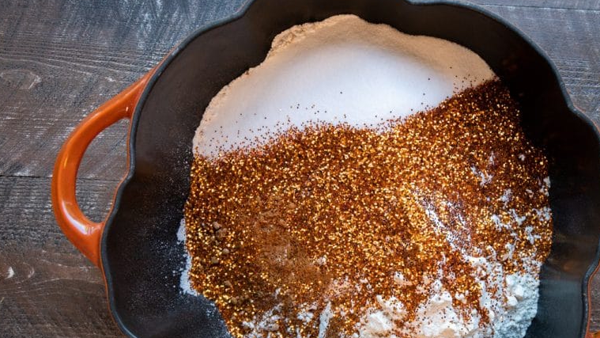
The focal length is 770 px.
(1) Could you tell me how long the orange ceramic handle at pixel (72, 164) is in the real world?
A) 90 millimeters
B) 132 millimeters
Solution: A
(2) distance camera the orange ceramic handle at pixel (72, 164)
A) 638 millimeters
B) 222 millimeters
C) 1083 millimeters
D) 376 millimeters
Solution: D
